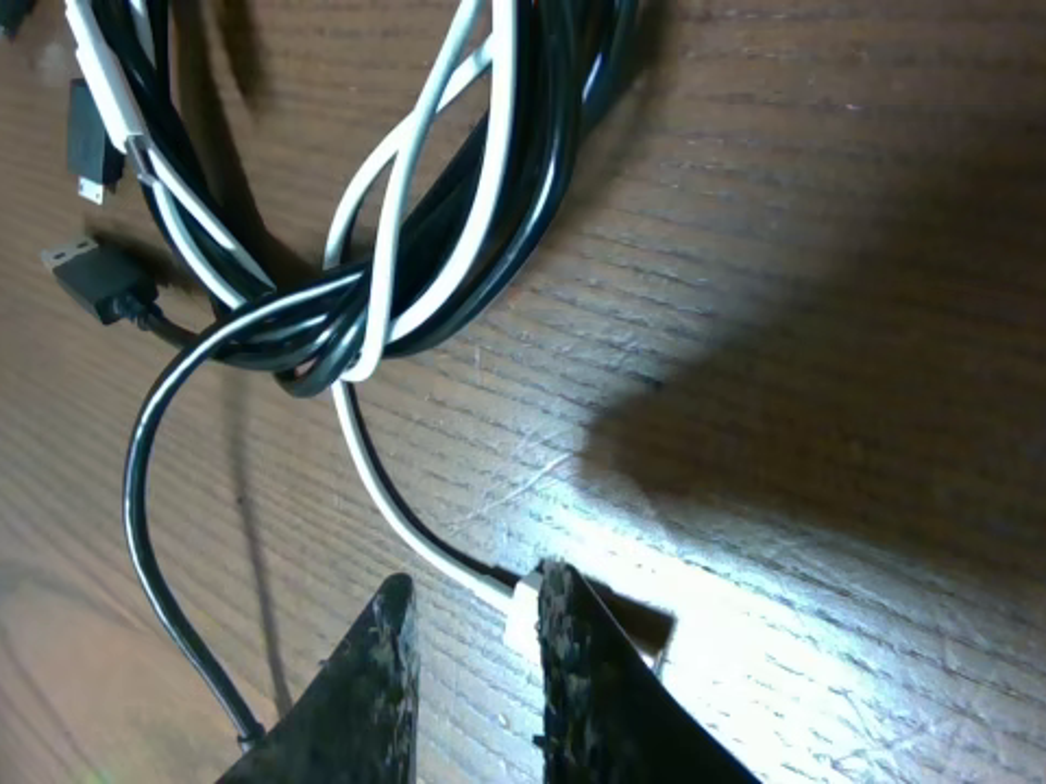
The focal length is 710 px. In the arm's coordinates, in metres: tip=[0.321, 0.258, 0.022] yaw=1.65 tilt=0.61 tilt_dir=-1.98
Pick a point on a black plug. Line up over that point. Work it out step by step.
Black plug: at (99, 273)
Going straight down, the gripper lands at: (558, 568)
Gap right in the picture ≈ -0.108 m
Gap up in the picture ≈ 0.050 m
Picture right, in the arm's axes = (cos(yaw), sin(yaw)) = (cos(1.65), sin(1.65)) = (-0.079, 0.997)
Picture up, in the arm's axes = (-sin(yaw), cos(yaw)) = (-0.997, -0.079)
Move = gap right · picture right + gap up · picture up = -0.108 · (-0.079, 0.997) + 0.050 · (-0.997, -0.079) = (-0.041, -0.112) m
Target = tip + move = (0.321, 0.258) + (-0.041, -0.112) = (0.280, 0.146) m
Distance to move = √((-0.041)² + (-0.112)²) = 0.119 m
Lined up to begin with (within 0.02 m)? 0.119 ≥ 0.02, so no
